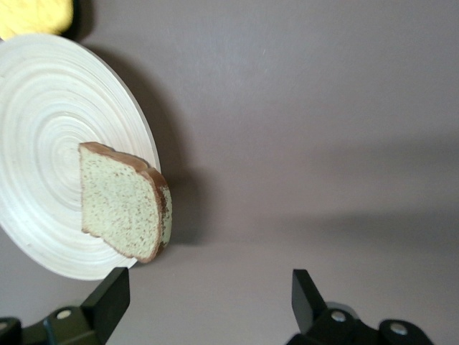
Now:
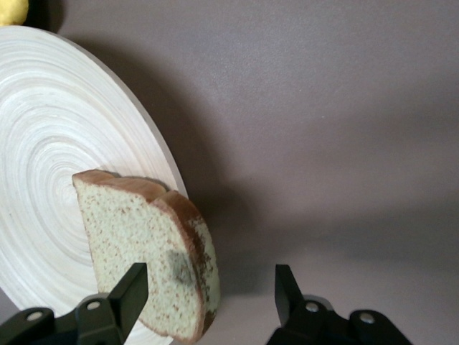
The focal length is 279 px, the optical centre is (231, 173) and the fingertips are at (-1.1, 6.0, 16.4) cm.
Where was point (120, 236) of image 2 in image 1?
[110, 191]
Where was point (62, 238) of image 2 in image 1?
[55, 187]
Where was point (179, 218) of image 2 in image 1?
[155, 184]
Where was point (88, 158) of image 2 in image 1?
[92, 133]
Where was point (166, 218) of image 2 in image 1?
[147, 183]
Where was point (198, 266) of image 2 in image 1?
[161, 213]
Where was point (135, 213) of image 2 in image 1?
[126, 177]
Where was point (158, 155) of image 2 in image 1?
[146, 142]
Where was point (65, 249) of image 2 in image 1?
[56, 195]
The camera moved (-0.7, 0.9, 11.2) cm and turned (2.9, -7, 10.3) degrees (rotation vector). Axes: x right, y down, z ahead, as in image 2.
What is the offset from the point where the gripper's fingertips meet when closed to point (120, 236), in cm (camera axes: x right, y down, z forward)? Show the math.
Same point in image 1: (110, 191)
Lens distortion: small
Corrected for the turn = (110, 191) rotated by (-2.9, 7, -10.3) degrees = (154, 222)
Parallax in x = 154 - 120 = 34 px
Pixels from centre = 154 - 231 = -77 px
Depth = (focal length · move right - pixels from centre · move ahead) / parallax = (279 · (-0.7) - (-77) · 11.2) / 34 = (-195.3 - (-862.4)) / 34 = 667.1 / 34 = 19.6 cm
Right of the camera = (x - centre x) · depth / focal length = (120 - 231) · 19.6 / 279 = -7.8 cm
Down from the camera = (y - centre y) · depth / focal length = (236 - 173) · 19.6 / 279 = 4.4 cm
From the fingertips = (right, down, depth) - fingertips = (-7.8, 4.4, 19.6) - (-1.1, 6.0, 16.4) = (-6.7, -1.6, 3.2) cm
Between the fingers? no
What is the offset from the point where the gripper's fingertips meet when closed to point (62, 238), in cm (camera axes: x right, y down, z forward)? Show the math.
Same point in image 1: (55, 187)
Lens distortion: small
Corrected for the turn = (55, 187) rotated by (-2.9, 7, -10.3) degrees = (104, 226)
Parallax in x = 104 - 62 = 42 px
Pixels from centre = 104 - 231 = -127 px
Depth = (focal length · move right - pixels from centre · move ahead) / parallax = (279 · (-0.7) - (-127) · 11.2) / 42 = (-195.3 - (-1422.4)) / 42 = 1227.1 / 42 = 29.2 cm
Right of the camera ≈ -18.0 cm
Down from the camera ≈ 6.9 cm
From the fingertips = (right, down, depth) - fingertips = (-18.0, 6.9, 29.2) - (-1.1, 6.0, 16.4) = (-16.9, 0.9, 12.8) cm
Between the fingers? no
